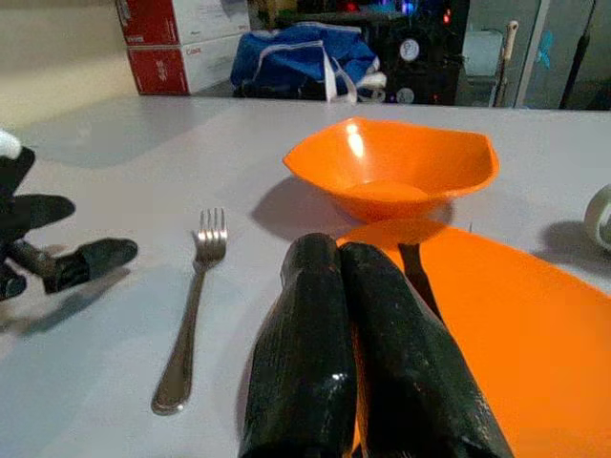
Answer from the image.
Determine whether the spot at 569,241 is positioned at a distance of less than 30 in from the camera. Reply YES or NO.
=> YES
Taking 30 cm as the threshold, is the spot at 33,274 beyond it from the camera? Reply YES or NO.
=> NO
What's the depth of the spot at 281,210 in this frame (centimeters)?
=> 38.4 cm
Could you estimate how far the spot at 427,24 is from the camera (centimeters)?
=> 97.0 cm
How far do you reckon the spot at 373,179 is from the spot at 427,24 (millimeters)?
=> 756 mm
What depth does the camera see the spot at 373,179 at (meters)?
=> 0.416 m
